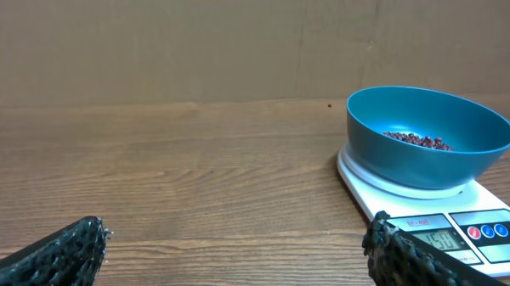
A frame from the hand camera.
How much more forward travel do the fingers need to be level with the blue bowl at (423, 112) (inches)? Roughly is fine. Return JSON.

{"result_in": 12}

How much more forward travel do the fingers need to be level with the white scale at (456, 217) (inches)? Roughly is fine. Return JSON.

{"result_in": 6}

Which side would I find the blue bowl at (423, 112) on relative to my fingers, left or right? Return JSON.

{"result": "right"}

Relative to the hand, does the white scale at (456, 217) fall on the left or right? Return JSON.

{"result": "right"}

